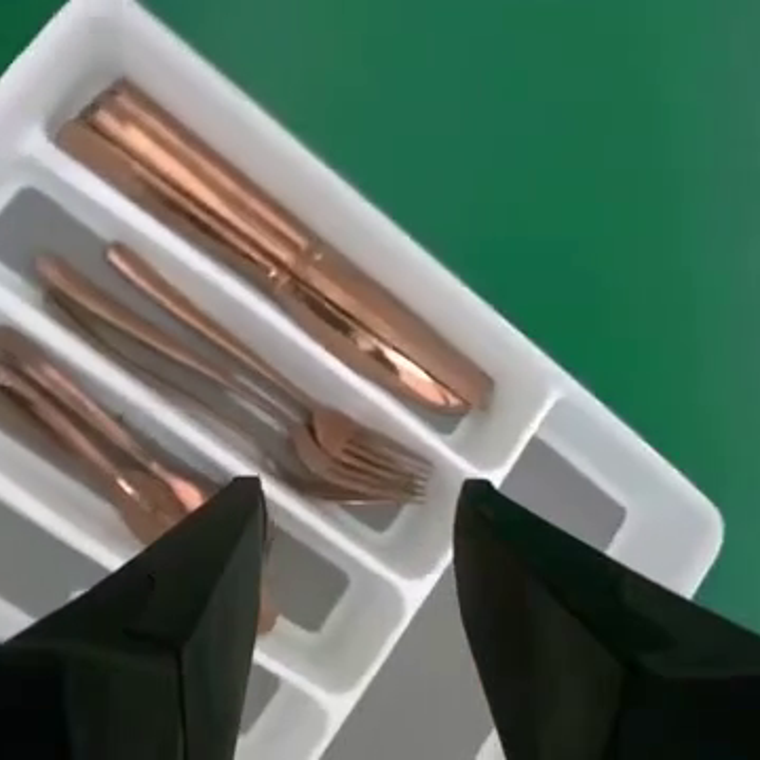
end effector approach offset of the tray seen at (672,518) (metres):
0.21
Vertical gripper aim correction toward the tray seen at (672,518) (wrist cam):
down
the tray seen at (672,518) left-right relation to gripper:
right
